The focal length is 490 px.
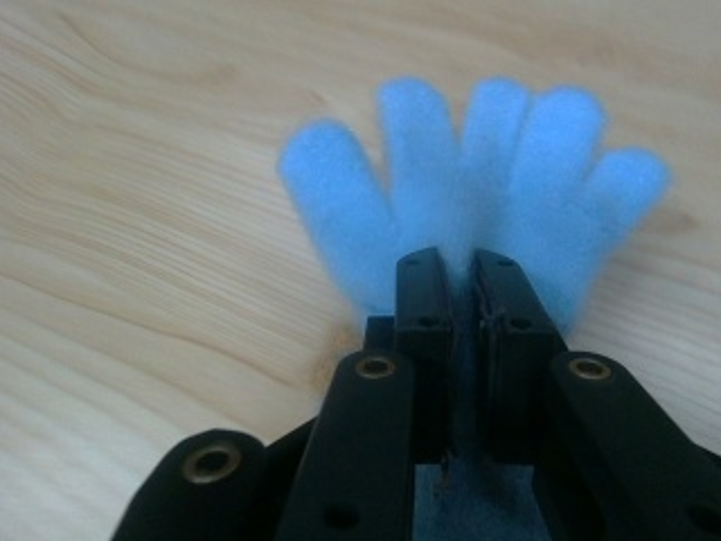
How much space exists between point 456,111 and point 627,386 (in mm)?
132

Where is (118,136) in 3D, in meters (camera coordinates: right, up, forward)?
(-0.092, 0.052, 0.196)

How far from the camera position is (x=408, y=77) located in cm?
18.5

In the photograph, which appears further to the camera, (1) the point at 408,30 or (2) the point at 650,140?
(1) the point at 408,30

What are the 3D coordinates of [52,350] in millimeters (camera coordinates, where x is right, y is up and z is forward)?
(-96, -25, 162)

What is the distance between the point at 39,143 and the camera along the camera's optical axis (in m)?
0.201

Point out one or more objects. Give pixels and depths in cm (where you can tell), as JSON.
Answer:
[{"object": "blue fleece glove", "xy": [481, 188]}, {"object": "wooden desk", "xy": [98, 226], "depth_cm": 18.0}]

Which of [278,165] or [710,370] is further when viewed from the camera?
[278,165]

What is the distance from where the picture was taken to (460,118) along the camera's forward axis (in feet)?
0.566

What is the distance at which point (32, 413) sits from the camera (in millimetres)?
155

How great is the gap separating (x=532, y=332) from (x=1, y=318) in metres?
0.173

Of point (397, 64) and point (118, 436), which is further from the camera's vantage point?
point (397, 64)

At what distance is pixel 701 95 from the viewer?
0.161 metres

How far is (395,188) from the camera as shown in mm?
137

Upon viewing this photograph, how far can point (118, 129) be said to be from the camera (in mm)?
198

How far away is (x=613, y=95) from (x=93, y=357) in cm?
19.5

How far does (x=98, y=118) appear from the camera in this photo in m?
0.202

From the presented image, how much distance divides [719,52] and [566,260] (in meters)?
0.126
